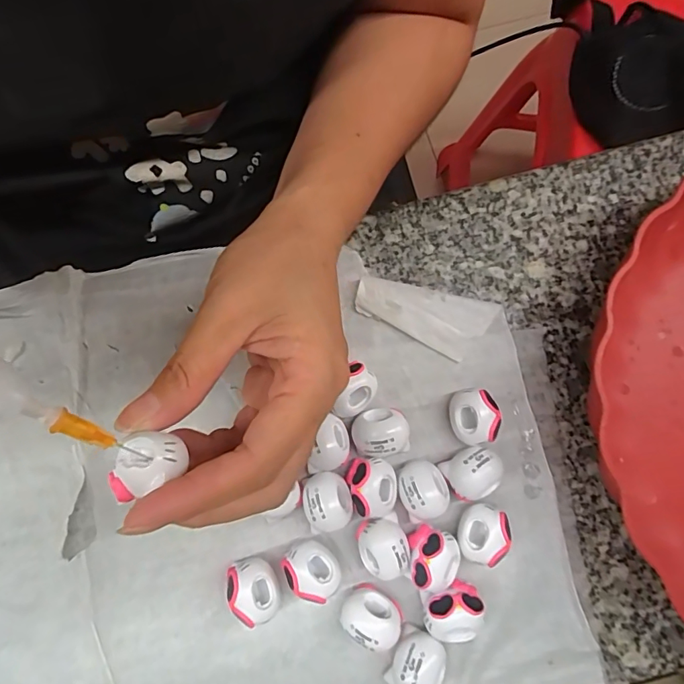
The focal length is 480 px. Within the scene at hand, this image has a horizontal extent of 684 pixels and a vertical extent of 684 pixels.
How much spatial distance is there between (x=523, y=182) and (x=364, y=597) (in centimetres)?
21.7

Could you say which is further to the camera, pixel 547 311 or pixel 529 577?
pixel 547 311

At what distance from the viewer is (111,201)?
0.831ft

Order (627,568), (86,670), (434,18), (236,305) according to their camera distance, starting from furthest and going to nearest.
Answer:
(434,18) > (627,568) > (86,670) > (236,305)

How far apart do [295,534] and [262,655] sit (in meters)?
0.052

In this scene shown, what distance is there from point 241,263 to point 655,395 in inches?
8.24

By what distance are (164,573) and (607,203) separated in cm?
28.7

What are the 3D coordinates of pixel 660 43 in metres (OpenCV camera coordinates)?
(0.345, -0.324, 0.517)

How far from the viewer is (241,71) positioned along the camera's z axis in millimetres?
216

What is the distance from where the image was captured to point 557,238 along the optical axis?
249 millimetres

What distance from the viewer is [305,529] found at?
22.2 centimetres

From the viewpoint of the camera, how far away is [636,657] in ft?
0.731

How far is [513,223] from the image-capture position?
9.83 inches

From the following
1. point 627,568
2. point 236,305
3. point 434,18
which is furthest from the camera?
point 434,18

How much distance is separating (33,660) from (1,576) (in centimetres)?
3.8

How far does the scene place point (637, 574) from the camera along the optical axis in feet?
0.746

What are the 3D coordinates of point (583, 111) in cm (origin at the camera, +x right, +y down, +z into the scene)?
(27.7, -26.5, 54.6)

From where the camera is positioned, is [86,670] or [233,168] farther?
[233,168]

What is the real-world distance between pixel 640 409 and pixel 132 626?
10.14 inches

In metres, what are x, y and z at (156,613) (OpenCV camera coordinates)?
(-0.083, 0.121, 0.214)

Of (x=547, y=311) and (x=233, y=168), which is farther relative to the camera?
(x=233, y=168)

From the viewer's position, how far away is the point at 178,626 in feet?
0.697

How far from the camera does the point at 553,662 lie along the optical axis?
8.43 inches
